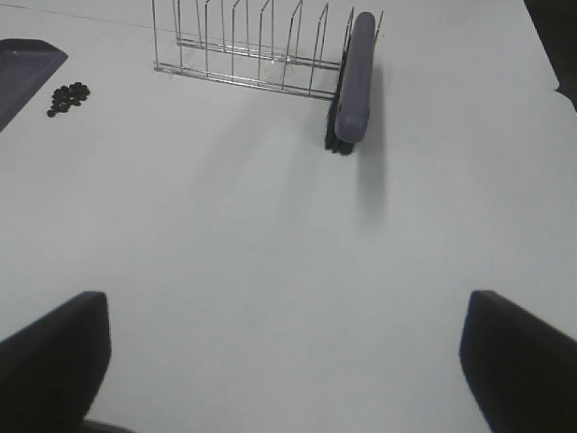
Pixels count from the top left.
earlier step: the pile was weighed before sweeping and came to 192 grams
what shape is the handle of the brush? it's a long bar with rounded ends.
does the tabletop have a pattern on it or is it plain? it's a plain, smooth white surface with no pattern.
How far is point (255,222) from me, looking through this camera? 47.7 cm
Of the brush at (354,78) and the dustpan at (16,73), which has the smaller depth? the brush
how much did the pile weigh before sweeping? 192 grams
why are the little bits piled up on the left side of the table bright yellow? they're not yellow, the little bits are black.
